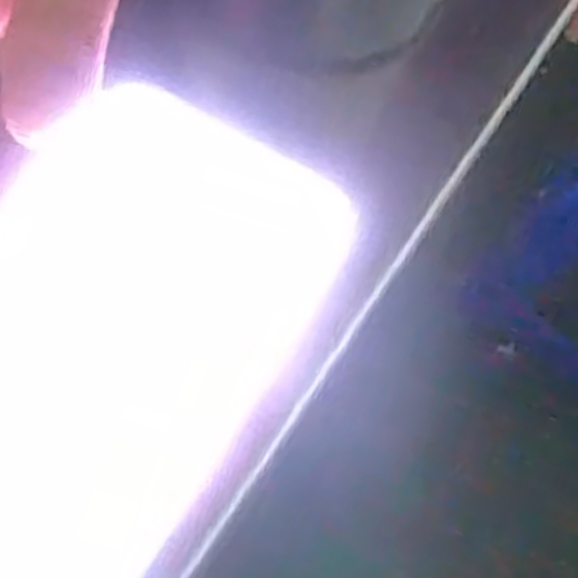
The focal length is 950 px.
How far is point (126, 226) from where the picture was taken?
0.878 feet

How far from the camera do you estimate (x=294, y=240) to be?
0.279 meters

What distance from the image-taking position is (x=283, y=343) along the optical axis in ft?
0.882

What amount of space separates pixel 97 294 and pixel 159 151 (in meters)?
0.046

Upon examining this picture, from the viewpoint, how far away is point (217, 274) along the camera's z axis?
272 mm

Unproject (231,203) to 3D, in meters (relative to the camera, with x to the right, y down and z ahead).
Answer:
(-0.017, -0.025, 0.279)

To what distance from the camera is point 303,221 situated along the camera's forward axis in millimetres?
281

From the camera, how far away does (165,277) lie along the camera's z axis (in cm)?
26.8

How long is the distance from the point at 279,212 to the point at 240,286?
26 millimetres

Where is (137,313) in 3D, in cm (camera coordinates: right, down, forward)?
(-4.2, 0.7, 26.3)

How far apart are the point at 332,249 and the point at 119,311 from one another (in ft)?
0.213

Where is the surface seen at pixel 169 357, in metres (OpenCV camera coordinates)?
(-0.033, 0.019, 0.261)

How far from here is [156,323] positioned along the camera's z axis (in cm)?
26.4

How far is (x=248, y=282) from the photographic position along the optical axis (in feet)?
0.897

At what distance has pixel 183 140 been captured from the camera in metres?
0.277

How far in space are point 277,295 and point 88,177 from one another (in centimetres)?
6.4
